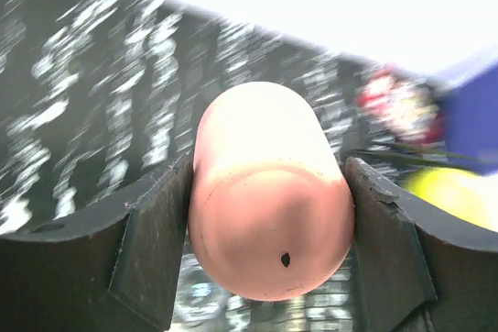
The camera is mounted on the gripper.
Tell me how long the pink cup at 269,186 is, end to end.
Roughly 10.0 centimetres

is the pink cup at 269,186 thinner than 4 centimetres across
No

